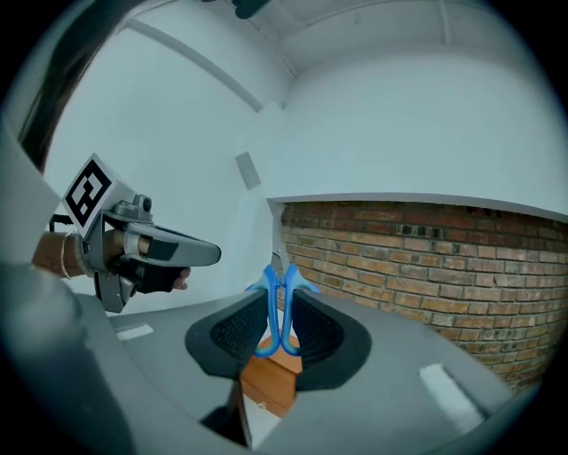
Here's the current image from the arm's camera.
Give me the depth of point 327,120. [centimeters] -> 67.8cm
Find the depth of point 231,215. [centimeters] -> 81.8cm
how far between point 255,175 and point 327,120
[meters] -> 0.568m
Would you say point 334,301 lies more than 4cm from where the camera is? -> yes
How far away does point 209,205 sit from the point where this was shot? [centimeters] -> 71.6cm
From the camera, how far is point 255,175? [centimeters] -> 79.5cm
